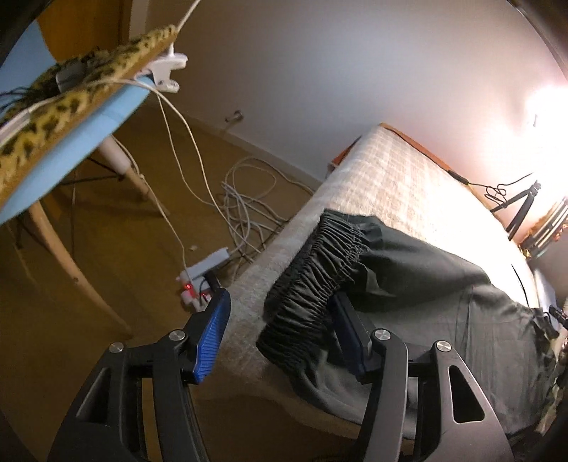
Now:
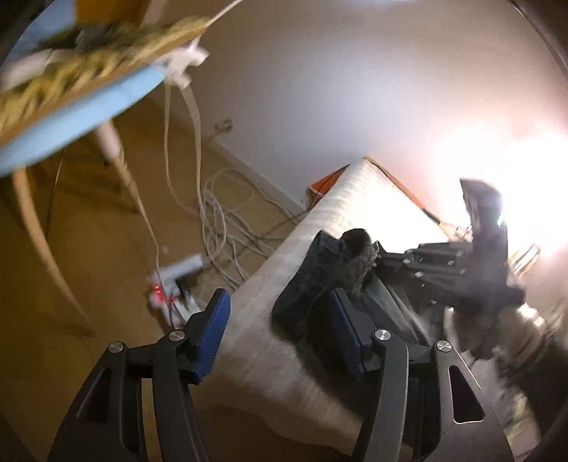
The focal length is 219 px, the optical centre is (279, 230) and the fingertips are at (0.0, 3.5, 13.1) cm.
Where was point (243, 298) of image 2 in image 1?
[237, 291]
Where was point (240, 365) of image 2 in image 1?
[235, 356]
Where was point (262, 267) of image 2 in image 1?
[263, 254]
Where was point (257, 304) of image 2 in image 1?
[252, 294]
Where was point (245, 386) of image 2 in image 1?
[241, 374]
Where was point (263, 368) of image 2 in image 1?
[258, 357]
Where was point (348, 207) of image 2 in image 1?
[358, 178]
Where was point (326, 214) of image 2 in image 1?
[332, 189]
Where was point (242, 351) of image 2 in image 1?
[237, 342]
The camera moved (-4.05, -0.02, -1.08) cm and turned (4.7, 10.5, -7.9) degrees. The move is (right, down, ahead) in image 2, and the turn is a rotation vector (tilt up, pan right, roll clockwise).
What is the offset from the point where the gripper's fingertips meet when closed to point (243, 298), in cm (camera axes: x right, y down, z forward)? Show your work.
In image 1: (237, 291)
Lens distortion: small
Without the rotation = (237, 291) rotated by (-4.7, -10.5, 7.9) degrees = (181, 305)
Parallax in x = 181 - 243 = -62 px
Pixels from centre = 181 - 279 = -98 px
Depth = (focal length × move right - pixels from centre × move ahead) / parallax = (219 × (-4.05) - (-98) × (-1.08)) / (-62) = (-886.95 - 105.84) / (-62) = -992.79 / (-62) = 16.0 cm
Right of the camera ≈ -2.7 cm
Down from the camera ≈ 5.2 cm
From the fingertips = (right, down, depth) - fingertips = (-2.7, 5.2, 16.0) - (0.0, 3.5, 13.1) = (-2.7, 1.7, 2.9) cm
Is that point where the fingertips would close? no
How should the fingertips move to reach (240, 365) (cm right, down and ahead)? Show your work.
In image 1: (235, 356)
Lens distortion: large, but it mostly cancels out here
Without the rotation = (235, 356) rotated by (-4.7, -10.5, 7.9) degrees = (167, 379)
Parallax in x = 167 - 240 = -73 px
Pixels from centre = 167 - 279 = -112 px
Depth = (focal length × move right - pixels from centre × move ahead) / parallax = (219 × (-4.05) - (-112) × (-1.08)) / (-73) = (-886.95 - 120.96) / (-73) = -1007.91 / (-73) = 13.8 cm
Right of the camera ≈ -2.9 cm
Down from the camera ≈ 9.9 cm
From the fingertips = (right, down, depth) - fingertips = (-2.9, 9.9, 13.8) - (0.0, 3.5, 13.1) = (-2.9, 6.4, 0.7) cm
Is that point where the fingertips would close? no
